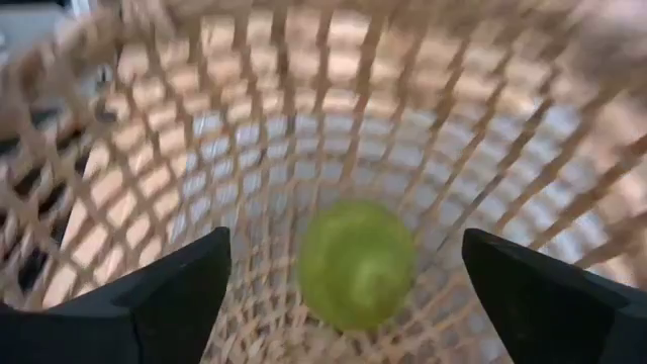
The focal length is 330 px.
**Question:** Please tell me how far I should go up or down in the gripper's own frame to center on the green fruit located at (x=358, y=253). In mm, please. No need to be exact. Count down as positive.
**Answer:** 55

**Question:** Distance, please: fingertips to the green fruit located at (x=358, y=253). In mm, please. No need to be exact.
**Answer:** 97

